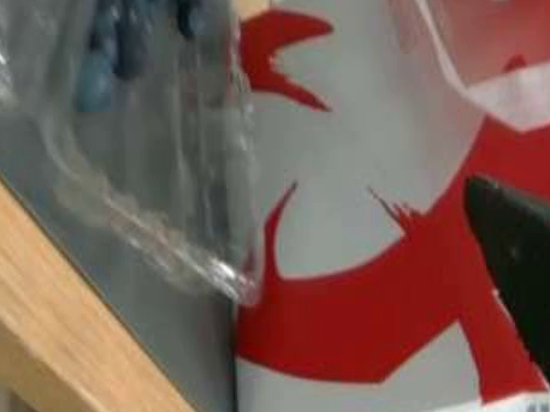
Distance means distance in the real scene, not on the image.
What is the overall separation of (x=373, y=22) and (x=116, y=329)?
289 millimetres

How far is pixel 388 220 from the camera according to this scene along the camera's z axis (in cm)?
36.3

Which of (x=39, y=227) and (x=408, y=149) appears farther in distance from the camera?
(x=408, y=149)

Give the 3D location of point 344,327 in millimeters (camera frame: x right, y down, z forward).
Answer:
(37, 51, 347)

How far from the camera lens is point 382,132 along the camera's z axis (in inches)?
15.31

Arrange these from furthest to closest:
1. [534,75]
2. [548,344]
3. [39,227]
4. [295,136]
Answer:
[295,136]
[534,75]
[39,227]
[548,344]

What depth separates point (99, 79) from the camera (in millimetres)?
241

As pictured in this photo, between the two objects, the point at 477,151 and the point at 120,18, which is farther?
the point at 477,151

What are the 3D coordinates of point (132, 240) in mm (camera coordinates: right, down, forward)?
(-63, 12, 254)

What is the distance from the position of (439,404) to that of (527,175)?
0.105 m

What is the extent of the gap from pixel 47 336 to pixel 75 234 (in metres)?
0.037

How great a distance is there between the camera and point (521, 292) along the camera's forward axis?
4.45 inches

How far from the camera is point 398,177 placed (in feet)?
1.221

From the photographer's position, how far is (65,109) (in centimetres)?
22.1

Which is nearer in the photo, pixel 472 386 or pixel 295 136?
pixel 472 386

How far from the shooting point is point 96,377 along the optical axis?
210 millimetres

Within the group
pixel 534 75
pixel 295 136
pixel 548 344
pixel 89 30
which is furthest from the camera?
pixel 295 136

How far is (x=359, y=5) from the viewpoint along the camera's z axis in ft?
1.520

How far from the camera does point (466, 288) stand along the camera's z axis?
333mm

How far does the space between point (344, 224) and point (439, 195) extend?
55mm

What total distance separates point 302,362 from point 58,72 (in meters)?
0.192

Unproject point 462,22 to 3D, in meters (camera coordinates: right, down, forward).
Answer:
(0.120, -0.091, 0.403)

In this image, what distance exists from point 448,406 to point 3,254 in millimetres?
231
